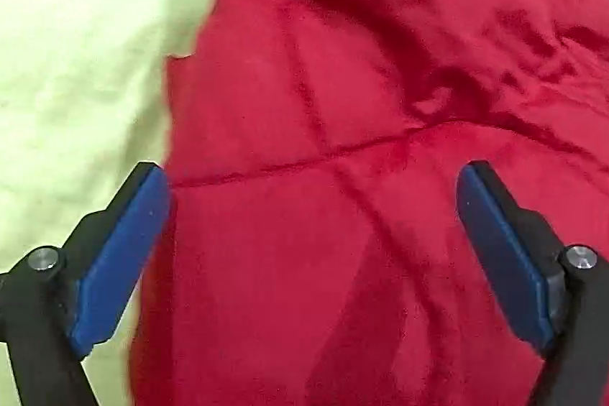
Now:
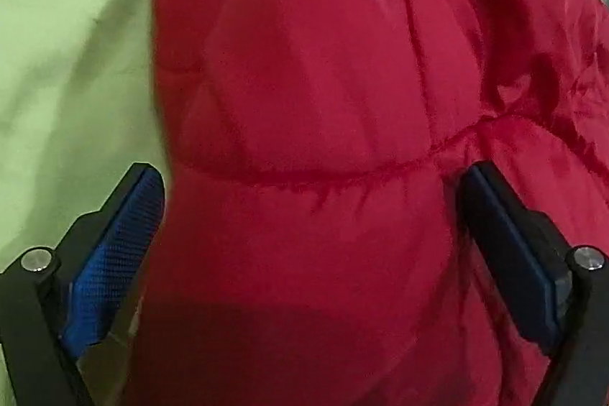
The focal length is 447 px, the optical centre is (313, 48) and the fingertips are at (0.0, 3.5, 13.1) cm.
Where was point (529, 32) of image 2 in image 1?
[426, 53]
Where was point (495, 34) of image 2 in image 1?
[400, 63]
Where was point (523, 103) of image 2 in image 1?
[455, 110]
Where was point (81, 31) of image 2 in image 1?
[124, 135]
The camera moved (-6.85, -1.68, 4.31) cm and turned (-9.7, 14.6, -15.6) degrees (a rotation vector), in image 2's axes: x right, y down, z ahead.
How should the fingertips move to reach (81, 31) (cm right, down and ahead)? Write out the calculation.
Same point in image 1: (124, 135)
Lens distortion: large, but it mostly cancels out here
Corrected for the turn = (124, 135) rotated by (9.7, -14.6, 15.6) degrees = (-36, -12)
Parallax in x = -36 - 81 = -117 px
Pixels from centre = -36 - 313 = -349 px
Depth = (focal length × move right - pixels from centre × move ahead) / parallax = (447 × (-6.85) - (-349) × 4.31) / (-117) = (-3061.95 - (-1504.19)) / (-117) = -1557.76 / (-117) = 13.3 cm
Right of the camera ≈ -7.6 cm
Down from the camera ≈ -0.5 cm
From the fingertips = (right, down, depth) - fingertips = (-7.6, -0.5, 13.3) - (0.0, 3.5, 13.1) = (-7.6, -4.0, 0.2) cm
Would closing now pinch that exact spot? no
